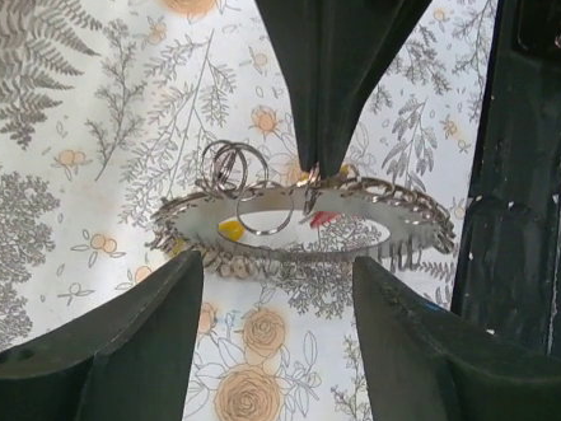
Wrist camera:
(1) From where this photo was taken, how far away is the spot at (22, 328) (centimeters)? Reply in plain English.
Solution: The depth of the spot at (22, 328) is 29.5 centimeters.
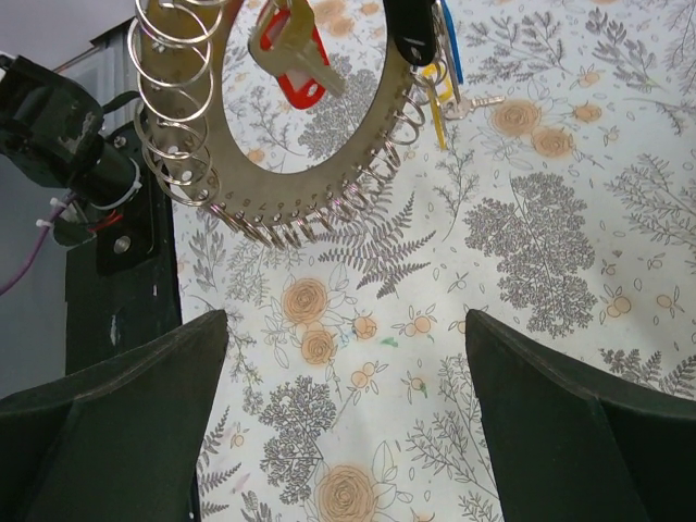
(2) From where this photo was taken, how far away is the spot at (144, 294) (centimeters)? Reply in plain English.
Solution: The depth of the spot at (144, 294) is 40.7 centimeters.
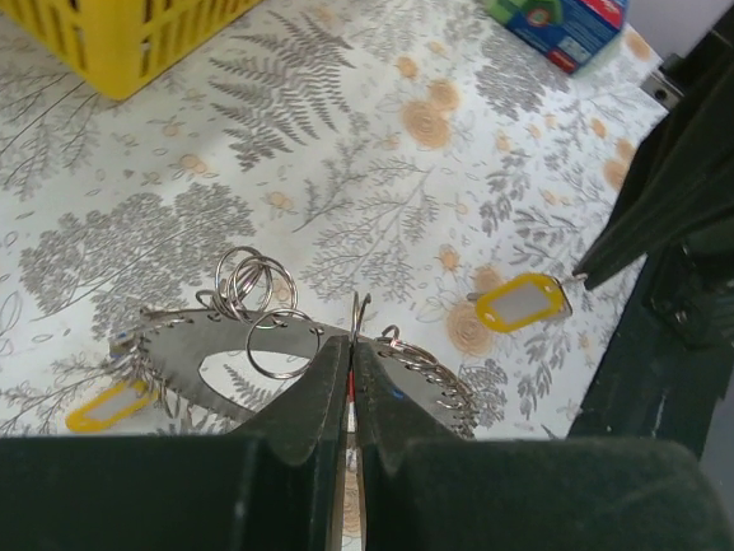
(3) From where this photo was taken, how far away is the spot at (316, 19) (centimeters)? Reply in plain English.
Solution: The depth of the spot at (316, 19) is 40.2 centimeters.
